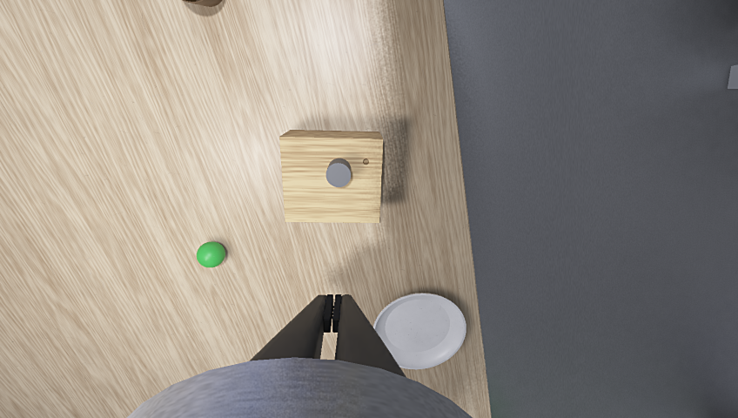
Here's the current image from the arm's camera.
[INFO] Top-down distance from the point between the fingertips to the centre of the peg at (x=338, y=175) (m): 0.023 meters
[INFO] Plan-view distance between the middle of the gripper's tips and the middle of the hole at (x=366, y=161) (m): 0.022 meters
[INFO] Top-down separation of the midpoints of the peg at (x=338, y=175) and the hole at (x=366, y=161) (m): 0.035 meters
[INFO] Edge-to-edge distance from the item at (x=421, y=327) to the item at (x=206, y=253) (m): 0.262 meters
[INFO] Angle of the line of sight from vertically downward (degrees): 21 deg
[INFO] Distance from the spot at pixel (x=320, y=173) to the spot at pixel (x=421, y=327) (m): 0.342 meters
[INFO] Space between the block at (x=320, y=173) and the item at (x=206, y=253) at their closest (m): 0.127 meters
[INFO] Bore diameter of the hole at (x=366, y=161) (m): 0.008 meters
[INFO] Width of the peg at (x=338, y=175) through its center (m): 0.029 meters
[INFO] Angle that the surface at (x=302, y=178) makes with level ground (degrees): 0 deg
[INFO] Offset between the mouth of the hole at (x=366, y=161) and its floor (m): 0.010 meters
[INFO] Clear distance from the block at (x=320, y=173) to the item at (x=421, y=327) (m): 0.157 meters
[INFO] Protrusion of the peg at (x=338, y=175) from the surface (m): 0.028 meters
